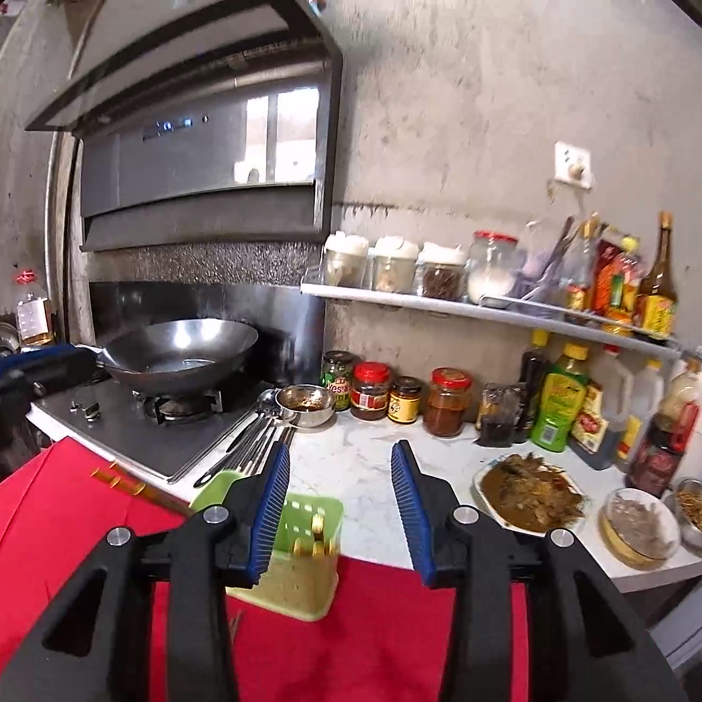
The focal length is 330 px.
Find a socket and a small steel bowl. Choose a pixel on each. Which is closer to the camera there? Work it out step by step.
Socket: at (572, 162), depth ≈ 46.3 cm
Small steel bowl: at (311, 403), depth ≈ 70.3 cm
Comparison: 46.3 < 70.3
Closer: socket
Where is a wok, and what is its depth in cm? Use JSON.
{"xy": [186, 357], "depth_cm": 76.6}
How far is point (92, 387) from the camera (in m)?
0.727
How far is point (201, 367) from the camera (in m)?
0.549
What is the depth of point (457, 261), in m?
0.538
